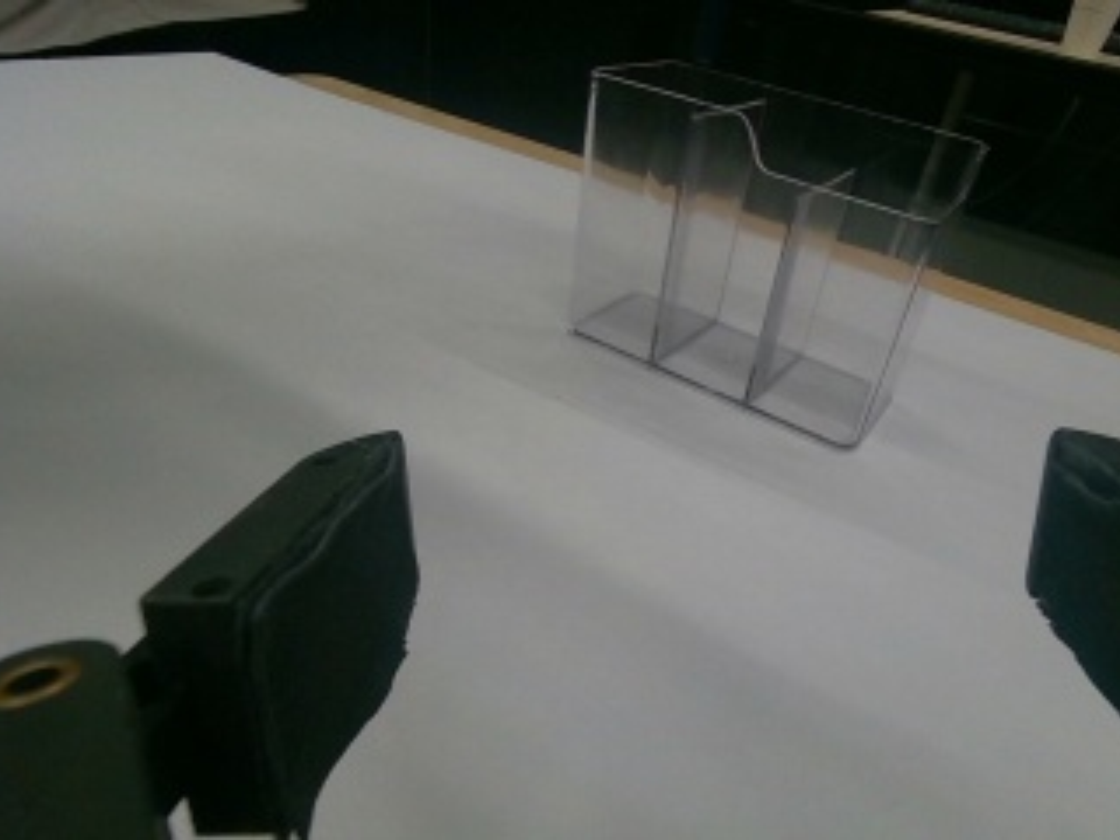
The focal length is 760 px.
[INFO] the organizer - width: 12 cm
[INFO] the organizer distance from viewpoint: 24 cm
